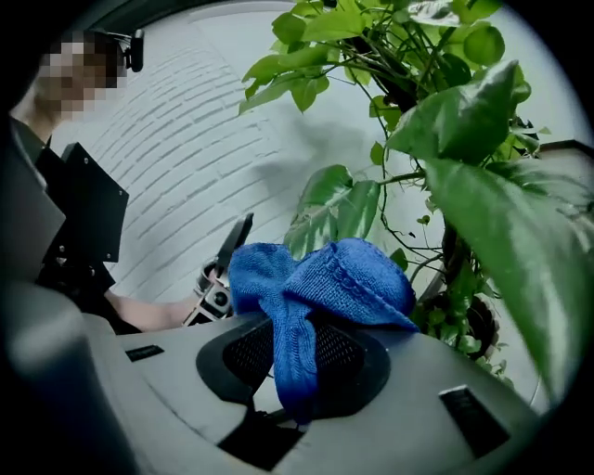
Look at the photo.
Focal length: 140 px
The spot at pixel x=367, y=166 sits 56.4 cm from the camera.
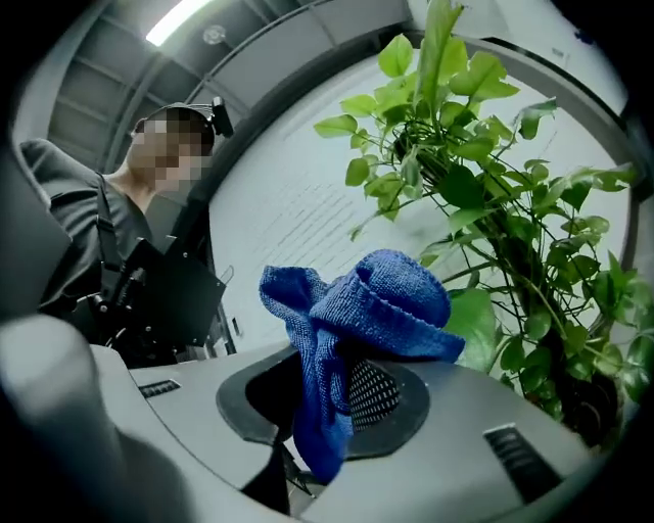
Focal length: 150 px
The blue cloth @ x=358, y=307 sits 7.8 cm from the camera.
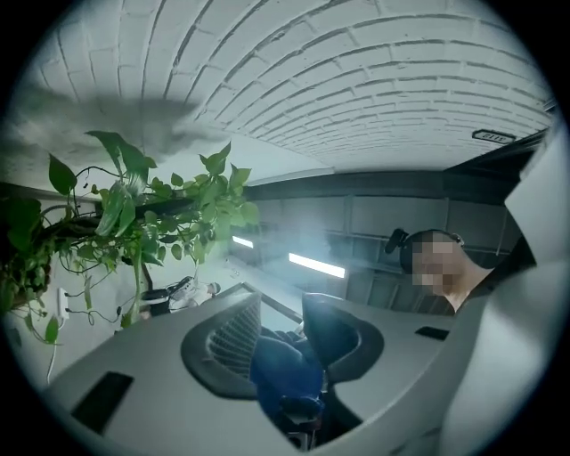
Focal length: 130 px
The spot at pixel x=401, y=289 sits 199.0 cm from the camera.
